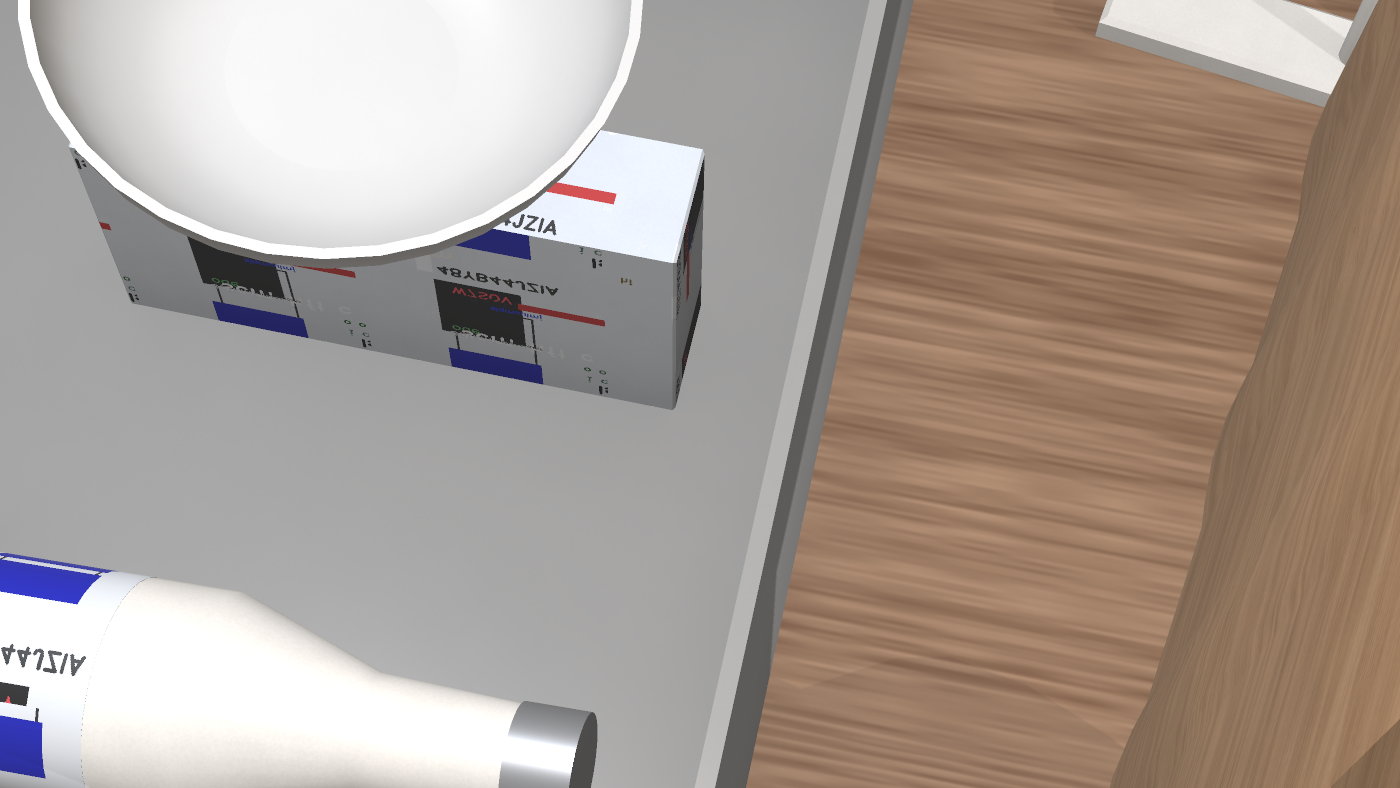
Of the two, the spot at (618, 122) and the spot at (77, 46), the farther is the spot at (618, 122).
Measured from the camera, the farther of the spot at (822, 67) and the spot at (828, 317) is the spot at (822, 67).
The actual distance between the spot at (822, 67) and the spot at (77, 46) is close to 24.9 centimeters.
